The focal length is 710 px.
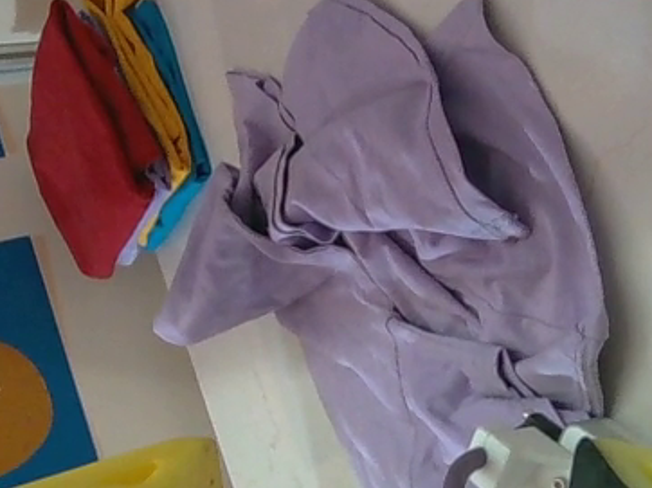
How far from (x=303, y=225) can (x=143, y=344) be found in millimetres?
531

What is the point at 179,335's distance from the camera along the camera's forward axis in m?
0.539

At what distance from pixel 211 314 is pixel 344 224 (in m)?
0.150

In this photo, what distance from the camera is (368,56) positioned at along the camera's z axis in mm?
437

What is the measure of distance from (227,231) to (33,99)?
39.1 centimetres

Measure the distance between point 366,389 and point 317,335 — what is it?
0.216ft

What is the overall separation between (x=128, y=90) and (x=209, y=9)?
0.385ft

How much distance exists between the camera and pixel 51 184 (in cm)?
83.4

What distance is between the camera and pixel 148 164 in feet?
2.191

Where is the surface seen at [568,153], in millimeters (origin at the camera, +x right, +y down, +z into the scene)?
(115, -43, 326)

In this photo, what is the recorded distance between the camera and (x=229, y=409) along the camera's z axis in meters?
0.837

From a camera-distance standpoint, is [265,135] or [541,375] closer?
[541,375]

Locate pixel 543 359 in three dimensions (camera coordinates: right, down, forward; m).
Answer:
(0.116, 0.062, 0.372)

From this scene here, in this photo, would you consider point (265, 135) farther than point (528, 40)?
Yes

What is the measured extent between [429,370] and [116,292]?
601 mm

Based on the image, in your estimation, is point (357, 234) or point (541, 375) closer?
point (541, 375)

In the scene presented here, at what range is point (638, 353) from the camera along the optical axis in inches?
12.57

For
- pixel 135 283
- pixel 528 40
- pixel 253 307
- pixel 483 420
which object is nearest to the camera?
pixel 528 40

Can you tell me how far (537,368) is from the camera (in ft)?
1.232

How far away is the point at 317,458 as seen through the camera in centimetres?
66.1

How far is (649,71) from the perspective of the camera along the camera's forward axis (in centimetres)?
27.9

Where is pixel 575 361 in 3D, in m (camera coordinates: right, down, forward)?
(0.127, 0.060, 0.351)

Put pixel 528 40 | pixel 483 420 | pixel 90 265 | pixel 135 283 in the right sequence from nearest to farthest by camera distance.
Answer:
1. pixel 528 40
2. pixel 483 420
3. pixel 90 265
4. pixel 135 283
